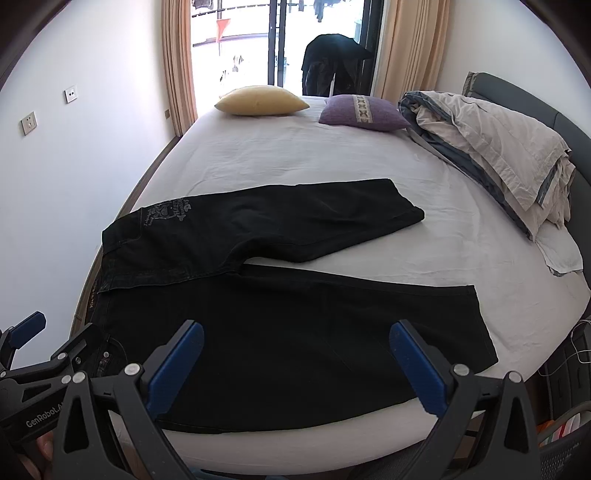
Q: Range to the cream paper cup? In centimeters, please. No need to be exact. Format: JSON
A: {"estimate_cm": null}
Q: Point to a purple pillow, then give the depth in centimeters. Format: JSON
A: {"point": [364, 112], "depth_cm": 88}
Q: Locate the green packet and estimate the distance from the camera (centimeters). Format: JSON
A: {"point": null, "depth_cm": null}
Q: Find a big bed. Give the pixel, then the depth in centimeters. Format: JSON
A: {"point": [332, 162], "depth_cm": 63}
